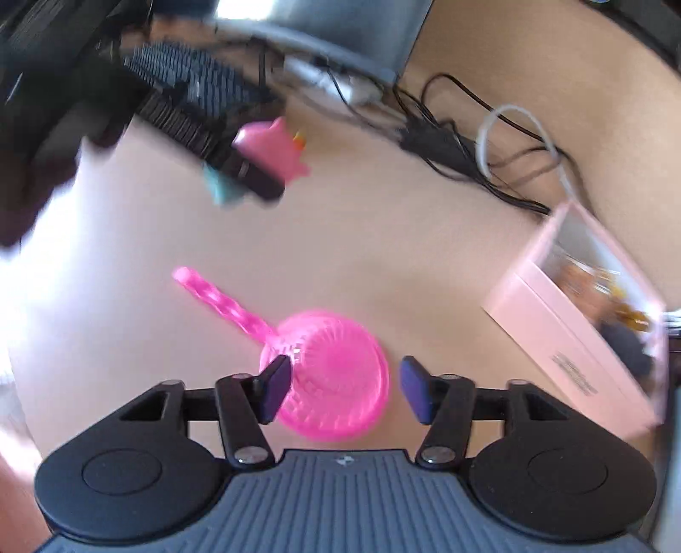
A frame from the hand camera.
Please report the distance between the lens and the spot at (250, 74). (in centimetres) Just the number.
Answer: 43.4
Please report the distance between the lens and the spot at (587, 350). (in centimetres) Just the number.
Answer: 20.5
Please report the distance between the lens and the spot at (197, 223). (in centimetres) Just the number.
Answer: 25.5
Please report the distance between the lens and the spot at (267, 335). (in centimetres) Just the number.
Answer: 21.2
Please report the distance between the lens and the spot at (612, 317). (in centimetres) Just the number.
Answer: 23.8
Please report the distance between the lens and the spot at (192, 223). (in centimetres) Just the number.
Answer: 25.4
